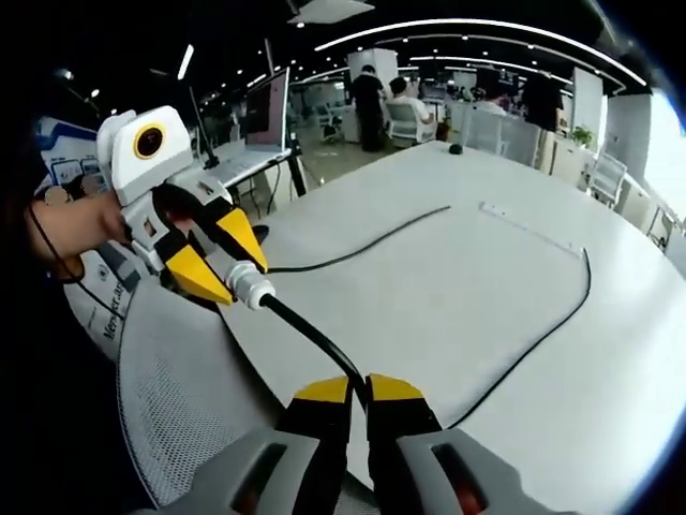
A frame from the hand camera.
Is point (x=485, y=406) nearer the camera than point (x=237, y=379), or is it the reverse?
=> Point (x=485, y=406)
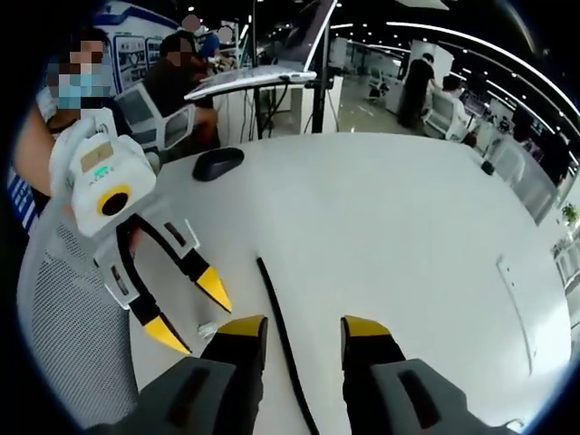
Is point (x=382, y=100) nearer the camera than point (x=291, y=125), or is it the reverse?
=> Point (x=291, y=125)
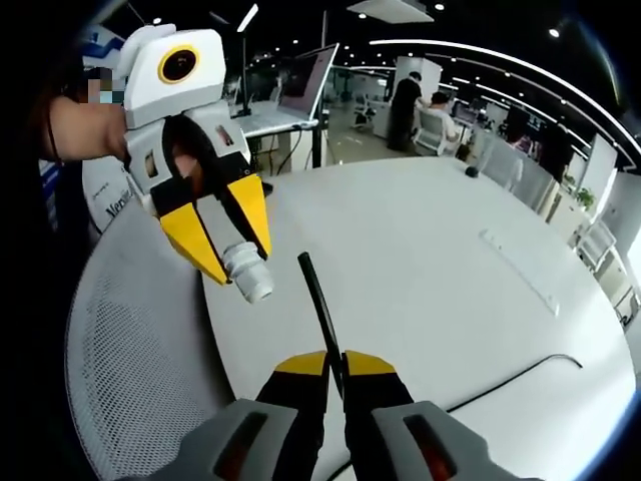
Is point (x=264, y=164) nearer the camera than point (x=351, y=291), or is it the reverse?
=> Point (x=351, y=291)
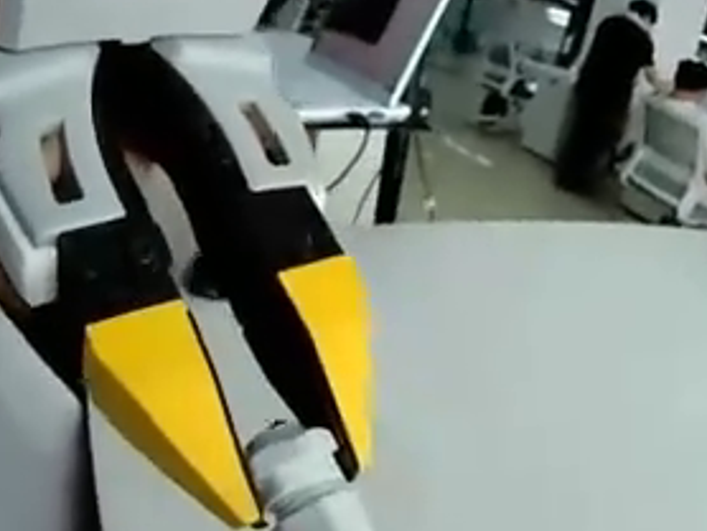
Is point (x=52, y=161) nearer the camera than point (x=370, y=54), or is it the reverse?
=> Point (x=52, y=161)
